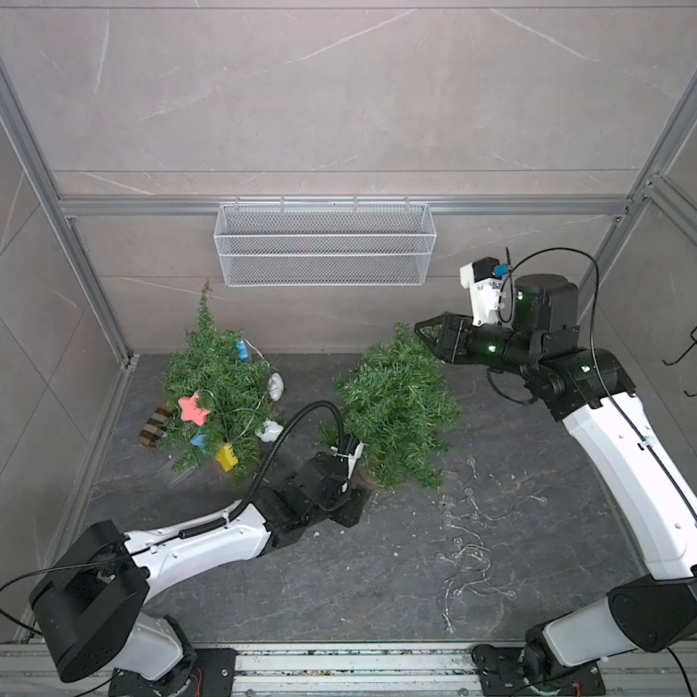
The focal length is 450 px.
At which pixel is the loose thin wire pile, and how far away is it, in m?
(470, 560), 0.873 m
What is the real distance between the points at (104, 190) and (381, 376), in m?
0.693
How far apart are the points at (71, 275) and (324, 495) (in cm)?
80.6
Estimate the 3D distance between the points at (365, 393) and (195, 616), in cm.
50.7
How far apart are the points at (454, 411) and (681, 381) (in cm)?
45.3
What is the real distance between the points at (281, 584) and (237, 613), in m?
0.093
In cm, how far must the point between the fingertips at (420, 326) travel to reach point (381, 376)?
9.9
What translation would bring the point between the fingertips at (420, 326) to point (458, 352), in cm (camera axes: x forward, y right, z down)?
-9.0, 3.2, 4.8
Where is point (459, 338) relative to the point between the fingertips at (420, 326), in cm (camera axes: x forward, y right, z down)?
-9.8, 3.1, 2.9
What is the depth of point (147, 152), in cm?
86.9
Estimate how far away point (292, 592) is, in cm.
83.8
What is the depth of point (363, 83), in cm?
77.8
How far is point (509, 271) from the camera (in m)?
0.601
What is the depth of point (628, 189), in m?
0.933
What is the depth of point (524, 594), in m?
0.836
